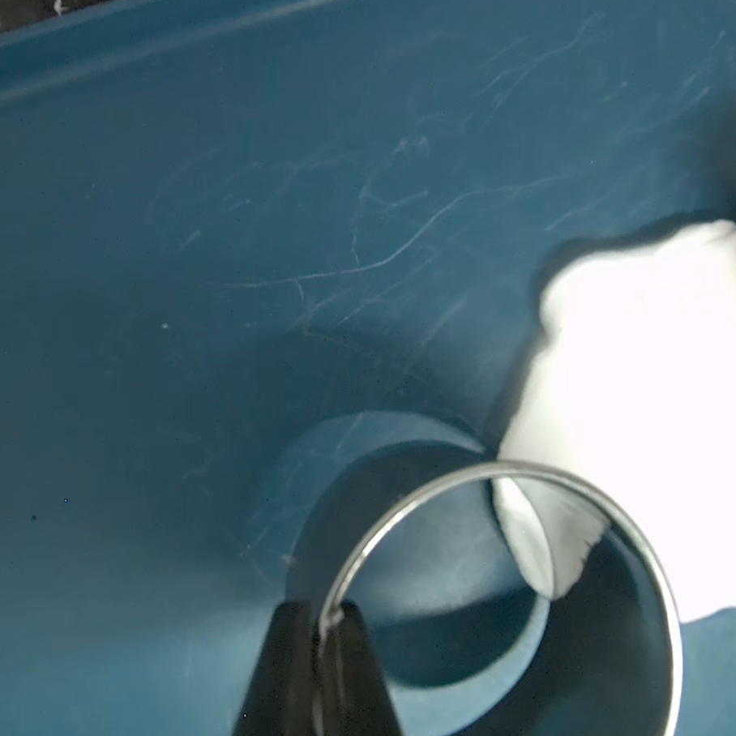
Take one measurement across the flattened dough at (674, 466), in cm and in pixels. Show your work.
True size ~ 8.9 cm
Edges: (591, 254), (730, 608)
Apparent size = sqrt((730 - 591)**2 + (608 - 254)**2) = 380 px
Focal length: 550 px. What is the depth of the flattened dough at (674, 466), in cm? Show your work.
Depth = focal length * true size / apparent size = 550 * 8.9 / 380 = 12.9 cm
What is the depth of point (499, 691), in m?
0.13
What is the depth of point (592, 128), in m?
0.14
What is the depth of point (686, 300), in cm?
13.6
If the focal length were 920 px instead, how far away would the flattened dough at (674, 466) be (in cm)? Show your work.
Depth = focal length * true size / apparent size = 920 * 8.9 / 380 = 21.5 cm
